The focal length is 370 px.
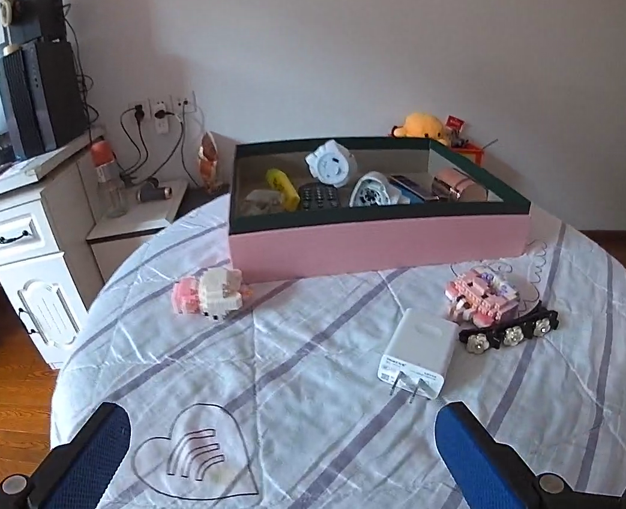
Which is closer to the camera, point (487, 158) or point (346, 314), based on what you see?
point (346, 314)

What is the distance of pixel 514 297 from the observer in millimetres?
244

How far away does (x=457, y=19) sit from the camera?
3.919 feet

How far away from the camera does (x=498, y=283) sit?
0.260 meters

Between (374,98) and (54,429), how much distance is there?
1415 millimetres

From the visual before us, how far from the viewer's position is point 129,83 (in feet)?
3.729

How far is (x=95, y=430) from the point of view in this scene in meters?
0.076

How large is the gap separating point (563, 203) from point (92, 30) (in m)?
2.334

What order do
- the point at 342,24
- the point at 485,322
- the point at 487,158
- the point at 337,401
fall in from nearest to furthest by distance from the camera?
the point at 337,401 < the point at 485,322 < the point at 342,24 < the point at 487,158

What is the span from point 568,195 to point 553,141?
0.356 m

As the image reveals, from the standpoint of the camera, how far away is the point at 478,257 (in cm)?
32.5

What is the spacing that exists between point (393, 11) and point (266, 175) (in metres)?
1.148

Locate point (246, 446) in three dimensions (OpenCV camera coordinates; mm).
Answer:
(-33, 98, 169)

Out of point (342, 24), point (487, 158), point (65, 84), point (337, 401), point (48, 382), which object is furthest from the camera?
point (487, 158)

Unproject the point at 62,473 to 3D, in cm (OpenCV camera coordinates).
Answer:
(-5.5, 4.7, 5.7)

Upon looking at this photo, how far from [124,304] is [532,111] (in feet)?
5.945

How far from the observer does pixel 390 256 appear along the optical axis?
308 mm

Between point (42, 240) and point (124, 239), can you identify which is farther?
point (124, 239)

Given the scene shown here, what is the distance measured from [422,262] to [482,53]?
1.436 meters

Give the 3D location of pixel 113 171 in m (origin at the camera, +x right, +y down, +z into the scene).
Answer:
(-0.622, -0.281, 1.032)

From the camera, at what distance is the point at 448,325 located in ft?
0.728

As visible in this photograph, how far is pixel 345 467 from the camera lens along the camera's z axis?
0.520 feet

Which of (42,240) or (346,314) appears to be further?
(42,240)
